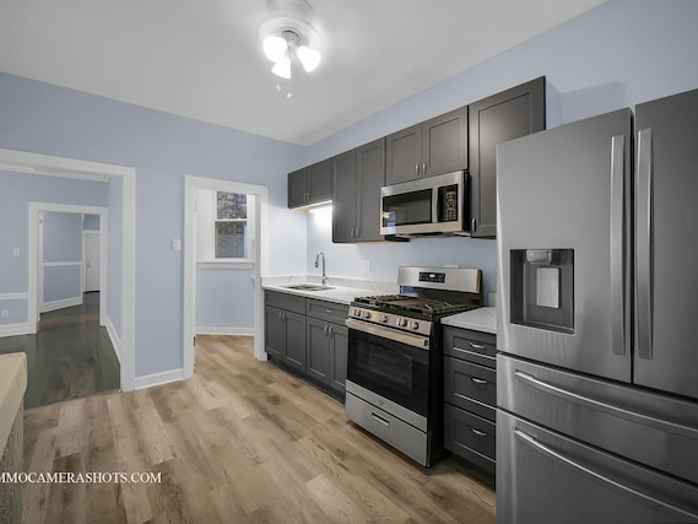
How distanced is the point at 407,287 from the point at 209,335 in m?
3.56

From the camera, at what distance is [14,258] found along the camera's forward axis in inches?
202

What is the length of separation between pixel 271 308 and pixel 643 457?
3.28m

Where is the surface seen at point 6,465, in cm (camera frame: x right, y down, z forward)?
(-72, 43, 68)

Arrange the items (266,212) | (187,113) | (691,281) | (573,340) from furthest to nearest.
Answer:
(266,212) → (187,113) → (573,340) → (691,281)

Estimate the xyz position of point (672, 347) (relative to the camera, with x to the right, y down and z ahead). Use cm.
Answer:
(107, 28, 110)

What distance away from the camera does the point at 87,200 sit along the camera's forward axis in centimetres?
578

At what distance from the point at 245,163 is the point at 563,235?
11.2ft

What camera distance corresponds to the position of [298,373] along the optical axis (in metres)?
3.47

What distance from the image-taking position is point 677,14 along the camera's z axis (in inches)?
67.4

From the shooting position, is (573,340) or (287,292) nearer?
(573,340)

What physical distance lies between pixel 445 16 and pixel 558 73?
807 millimetres

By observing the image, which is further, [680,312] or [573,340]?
[573,340]

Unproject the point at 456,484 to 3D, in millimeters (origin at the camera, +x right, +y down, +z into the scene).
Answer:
(616, 1269, 1897)

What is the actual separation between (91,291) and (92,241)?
5.10 feet

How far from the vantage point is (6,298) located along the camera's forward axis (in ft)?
16.5

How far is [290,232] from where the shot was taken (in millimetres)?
4223

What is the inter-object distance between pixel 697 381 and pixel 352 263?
9.42 feet

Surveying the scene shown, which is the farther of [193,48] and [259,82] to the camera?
[259,82]

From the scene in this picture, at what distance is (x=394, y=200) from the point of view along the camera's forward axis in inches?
107

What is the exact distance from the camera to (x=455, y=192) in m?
2.28

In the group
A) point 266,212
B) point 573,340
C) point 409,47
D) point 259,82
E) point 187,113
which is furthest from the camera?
point 266,212

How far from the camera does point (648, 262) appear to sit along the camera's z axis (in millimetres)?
1137
